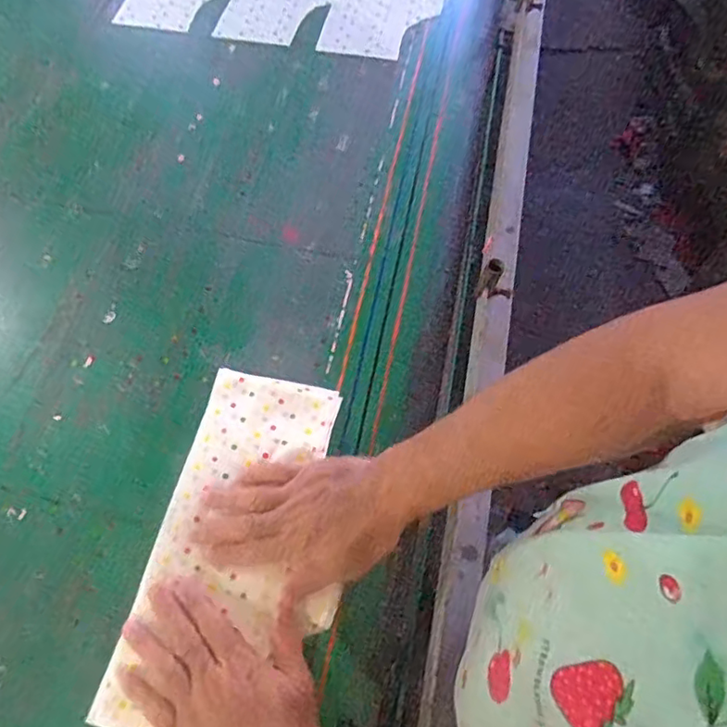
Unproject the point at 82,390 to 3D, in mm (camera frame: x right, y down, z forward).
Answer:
(-298, 29, 611)

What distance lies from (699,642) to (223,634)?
1.185 feet

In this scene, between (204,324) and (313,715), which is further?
(204,324)

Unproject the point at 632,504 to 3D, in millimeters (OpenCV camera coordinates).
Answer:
(157, 83, 348)

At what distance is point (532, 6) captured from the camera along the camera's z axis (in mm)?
939

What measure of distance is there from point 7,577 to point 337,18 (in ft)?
2.898

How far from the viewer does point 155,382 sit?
61.9 cm

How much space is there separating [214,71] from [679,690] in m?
0.905

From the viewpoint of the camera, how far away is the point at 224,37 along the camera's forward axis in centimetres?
90.7

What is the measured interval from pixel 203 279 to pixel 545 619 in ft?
1.685

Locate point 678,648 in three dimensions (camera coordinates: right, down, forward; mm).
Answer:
(144, 131, 271)

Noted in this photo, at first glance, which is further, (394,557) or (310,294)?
(310,294)

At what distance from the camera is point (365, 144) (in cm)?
78.7

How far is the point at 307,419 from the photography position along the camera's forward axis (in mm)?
585

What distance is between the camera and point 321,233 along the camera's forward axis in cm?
71.9

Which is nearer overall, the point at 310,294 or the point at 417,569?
the point at 417,569

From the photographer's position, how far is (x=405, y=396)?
2.139 ft

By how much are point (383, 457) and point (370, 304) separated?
9.08 inches

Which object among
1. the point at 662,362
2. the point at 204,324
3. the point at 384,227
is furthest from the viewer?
the point at 384,227

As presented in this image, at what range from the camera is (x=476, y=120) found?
2.811ft

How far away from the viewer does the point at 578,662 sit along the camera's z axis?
31.6 centimetres

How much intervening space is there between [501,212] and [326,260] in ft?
0.806

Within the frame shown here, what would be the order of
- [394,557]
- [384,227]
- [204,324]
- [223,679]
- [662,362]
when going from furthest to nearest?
[384,227] → [204,324] → [394,557] → [223,679] → [662,362]
